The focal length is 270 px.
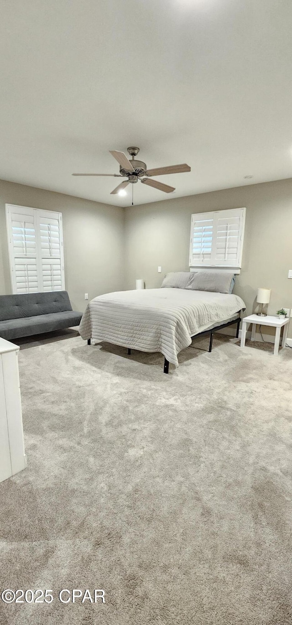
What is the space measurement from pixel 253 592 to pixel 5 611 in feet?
3.13

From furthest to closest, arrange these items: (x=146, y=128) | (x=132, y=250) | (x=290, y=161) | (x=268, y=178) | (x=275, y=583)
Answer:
1. (x=132, y=250)
2. (x=268, y=178)
3. (x=290, y=161)
4. (x=146, y=128)
5. (x=275, y=583)

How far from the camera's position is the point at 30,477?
5.33 feet

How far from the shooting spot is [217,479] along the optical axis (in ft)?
5.36

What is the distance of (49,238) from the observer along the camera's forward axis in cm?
486

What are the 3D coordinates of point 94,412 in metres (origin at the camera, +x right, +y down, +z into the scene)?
(-0.44, 0.86, 2.32)

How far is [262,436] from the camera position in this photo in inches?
80.5

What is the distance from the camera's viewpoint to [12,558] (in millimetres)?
1176

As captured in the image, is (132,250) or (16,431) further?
(132,250)

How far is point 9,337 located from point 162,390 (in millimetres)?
2346

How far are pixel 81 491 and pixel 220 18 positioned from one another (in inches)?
105

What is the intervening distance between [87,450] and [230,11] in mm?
2654

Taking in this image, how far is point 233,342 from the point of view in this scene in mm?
4449

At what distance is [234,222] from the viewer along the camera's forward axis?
15.0 feet

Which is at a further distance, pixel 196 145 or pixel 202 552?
pixel 196 145

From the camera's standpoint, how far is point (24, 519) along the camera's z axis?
1353 millimetres

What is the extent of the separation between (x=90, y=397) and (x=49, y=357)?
4.17ft

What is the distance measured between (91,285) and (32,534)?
491 cm

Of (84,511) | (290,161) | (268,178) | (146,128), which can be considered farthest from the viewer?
(268,178)

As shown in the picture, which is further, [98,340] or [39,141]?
[98,340]

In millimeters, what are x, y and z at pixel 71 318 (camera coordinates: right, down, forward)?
(-1234, 103, 4492)

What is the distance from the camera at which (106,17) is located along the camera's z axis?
55.7 inches

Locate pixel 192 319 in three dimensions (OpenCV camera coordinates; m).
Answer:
(0.56, 0.08, 3.25)
